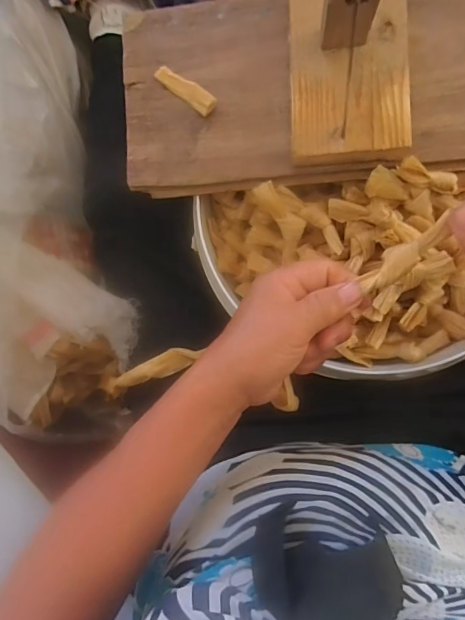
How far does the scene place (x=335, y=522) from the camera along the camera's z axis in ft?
0.833

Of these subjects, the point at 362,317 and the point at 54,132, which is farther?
the point at 54,132

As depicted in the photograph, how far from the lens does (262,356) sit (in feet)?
0.853

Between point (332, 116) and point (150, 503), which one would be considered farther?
point (332, 116)

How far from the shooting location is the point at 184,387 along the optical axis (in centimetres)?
27.2

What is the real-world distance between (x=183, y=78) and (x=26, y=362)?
0.334 metres

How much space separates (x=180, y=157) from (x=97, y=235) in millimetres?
205

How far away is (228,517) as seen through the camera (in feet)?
0.933

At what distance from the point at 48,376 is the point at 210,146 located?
1.068ft

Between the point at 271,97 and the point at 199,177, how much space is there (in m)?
0.090

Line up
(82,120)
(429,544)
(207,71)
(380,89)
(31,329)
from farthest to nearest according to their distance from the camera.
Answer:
1. (82,120)
2. (31,329)
3. (207,71)
4. (380,89)
5. (429,544)

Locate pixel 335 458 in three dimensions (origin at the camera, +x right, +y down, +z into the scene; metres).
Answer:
(0.071, 0.103, 0.293)

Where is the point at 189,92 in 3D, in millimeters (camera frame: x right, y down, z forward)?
(-37, -185, 359)

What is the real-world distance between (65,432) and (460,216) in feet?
1.770

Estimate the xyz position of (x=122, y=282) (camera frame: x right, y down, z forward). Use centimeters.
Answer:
(-14.4, -3.6, 55.4)

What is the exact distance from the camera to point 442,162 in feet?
1.091

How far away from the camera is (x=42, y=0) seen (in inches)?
22.84

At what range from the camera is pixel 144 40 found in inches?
14.59

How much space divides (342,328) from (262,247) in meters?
0.145

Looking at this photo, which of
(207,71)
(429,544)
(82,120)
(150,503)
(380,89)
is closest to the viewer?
(429,544)

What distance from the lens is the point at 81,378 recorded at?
582 mm

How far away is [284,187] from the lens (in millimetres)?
360

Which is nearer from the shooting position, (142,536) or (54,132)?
(142,536)
